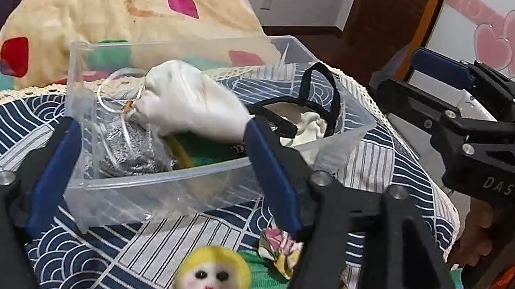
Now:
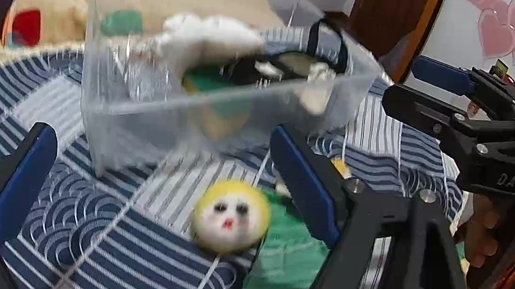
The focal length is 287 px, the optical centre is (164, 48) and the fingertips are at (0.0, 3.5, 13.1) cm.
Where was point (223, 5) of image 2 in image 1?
[214, 36]
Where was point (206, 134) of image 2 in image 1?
[191, 194]
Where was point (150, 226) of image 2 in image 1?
[134, 283]
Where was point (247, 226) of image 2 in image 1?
out of view
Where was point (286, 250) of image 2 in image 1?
out of view
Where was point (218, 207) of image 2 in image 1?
[198, 274]
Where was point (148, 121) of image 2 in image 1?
[131, 189]
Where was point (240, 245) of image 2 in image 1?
out of view
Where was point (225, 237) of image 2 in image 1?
out of view
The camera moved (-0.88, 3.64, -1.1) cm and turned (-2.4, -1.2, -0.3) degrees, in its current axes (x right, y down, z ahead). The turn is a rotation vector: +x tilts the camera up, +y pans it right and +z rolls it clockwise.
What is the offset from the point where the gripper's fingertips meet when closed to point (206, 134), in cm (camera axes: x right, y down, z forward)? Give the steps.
Match in image 1: (191, 194)
Lens distortion: too large to triangulate
Depth by eye ≈ 19.5 cm
Right of the camera ≈ 3.0 cm
Down from the camera ≈ 6.1 cm
Offset = (right, down, depth) - fingertips = (3.0, 6.1, 19.5) - (0.0, 3.5, 13.1) = (3.0, 2.6, 6.4) cm
Between the fingers? no
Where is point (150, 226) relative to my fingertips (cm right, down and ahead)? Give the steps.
Match in image 1: (134, 283)
Lens distortion: too large to triangulate
Depth by eye ≈ 16.7 cm
Right of the camera ≈ -0.9 cm
Down from the camera ≈ 12.0 cm
Offset = (right, down, depth) - fingertips = (-0.9, 12.0, 16.7) - (0.0, 3.5, 13.1) = (-0.9, 8.5, 3.6) cm
Between the fingers? no
